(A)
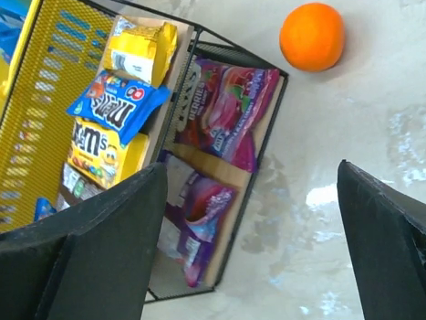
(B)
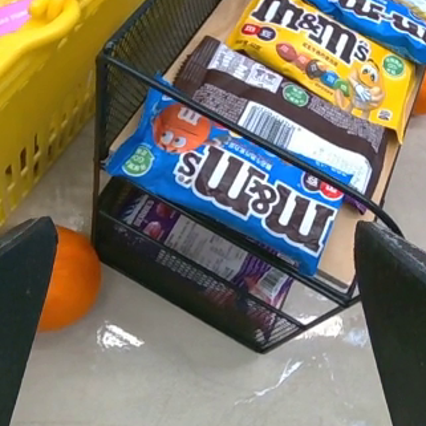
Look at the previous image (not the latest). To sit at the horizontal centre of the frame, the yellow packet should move right.
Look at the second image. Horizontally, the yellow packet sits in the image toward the right.
